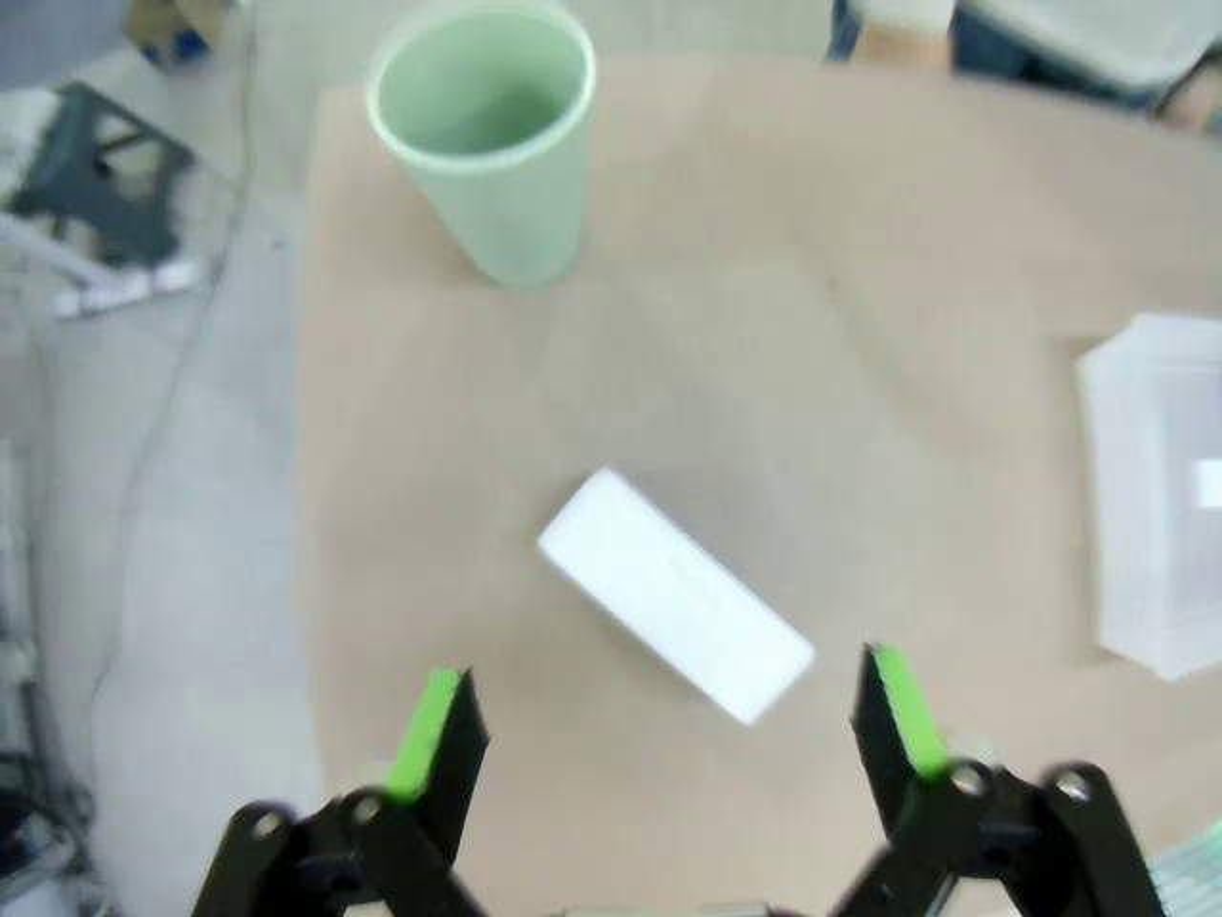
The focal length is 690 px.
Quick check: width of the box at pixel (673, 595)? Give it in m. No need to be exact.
0.05
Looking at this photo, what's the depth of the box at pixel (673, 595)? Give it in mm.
306
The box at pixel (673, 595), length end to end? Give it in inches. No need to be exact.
5
